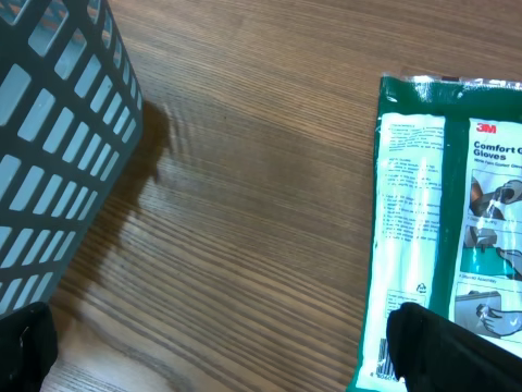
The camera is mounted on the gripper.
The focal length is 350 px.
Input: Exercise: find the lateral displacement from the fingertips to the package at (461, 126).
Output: I'd say 8.1 inches right.
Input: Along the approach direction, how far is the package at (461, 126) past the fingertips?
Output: 9.1 inches in the pointing direction.
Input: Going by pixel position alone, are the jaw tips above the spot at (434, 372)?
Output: Yes.
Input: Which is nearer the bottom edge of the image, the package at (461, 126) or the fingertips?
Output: The fingertips are nearer the bottom of the image than the package at (461, 126).
